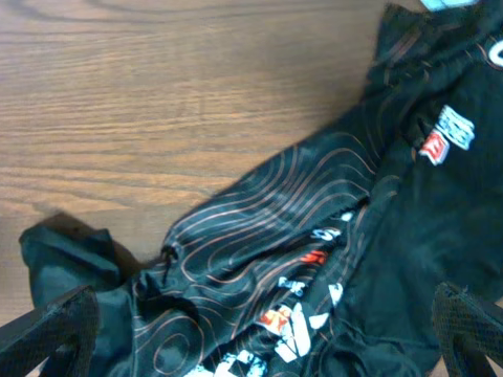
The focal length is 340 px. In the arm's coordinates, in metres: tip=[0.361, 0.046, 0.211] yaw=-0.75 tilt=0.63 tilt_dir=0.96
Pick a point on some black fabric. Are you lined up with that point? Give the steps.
Black fabric: at (354, 220)
Spot straight below the gripper: (287, 272)
Offset right in the image ≈ 0.060 m
Offset up in the image ≈ 0.045 m
Image right, in the arm's axes = (cos(yaw), sin(yaw)) = (cos(-0.75), sin(-0.75)) = (0.732, -0.682)
Image up, in the arm's axes = (-sin(yaw), cos(yaw)) = (0.682, 0.732)
Move = offset right × image right + offset up × image up = 0.060 × (0.732, -0.682) + 0.045 × (0.682, 0.732) = (0.075, -0.008) m
New position = tip + move = (0.361, 0.046) + (0.075, -0.008) = (0.436, 0.038) m
Length of the move = √(0.075² + (-0.008)²) = 0.075 m
Lined up (within 0.02 m)? 0.075 ≥ 0.02, so no
